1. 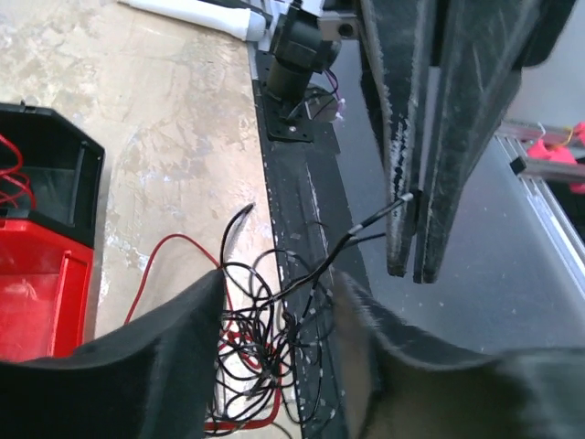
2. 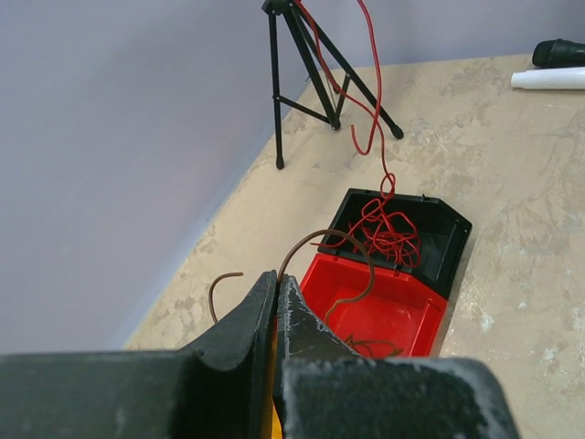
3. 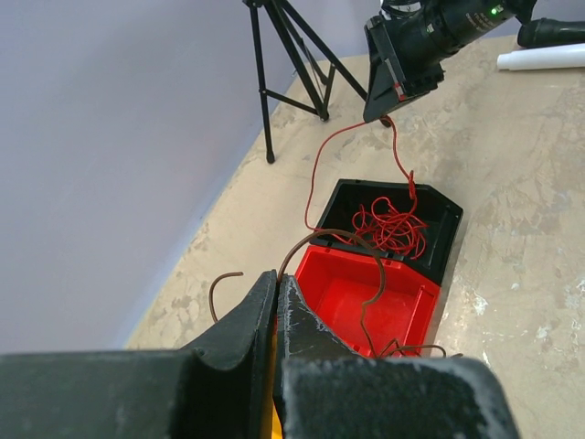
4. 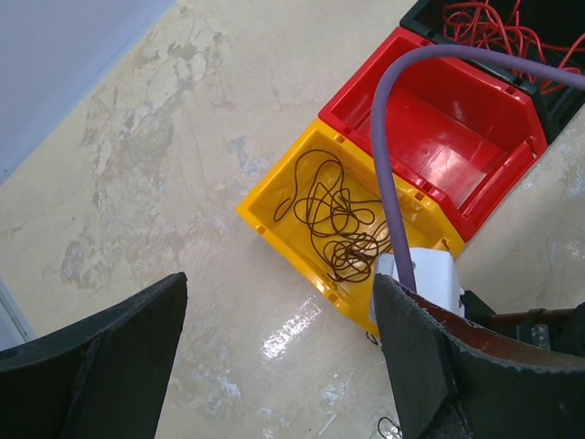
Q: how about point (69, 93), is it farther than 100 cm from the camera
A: no
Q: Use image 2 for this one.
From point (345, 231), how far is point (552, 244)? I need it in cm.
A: Around 27.7 cm, point to point.
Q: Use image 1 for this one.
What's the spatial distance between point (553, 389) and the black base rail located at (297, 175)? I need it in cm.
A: approx 46.6 cm
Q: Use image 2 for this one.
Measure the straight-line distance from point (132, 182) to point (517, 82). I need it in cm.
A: I'd say 72.9 cm.
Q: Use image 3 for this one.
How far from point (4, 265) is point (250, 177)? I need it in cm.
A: Approximately 45.9 cm.
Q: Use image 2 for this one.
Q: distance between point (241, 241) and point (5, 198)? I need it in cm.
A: It's about 38.1 cm.
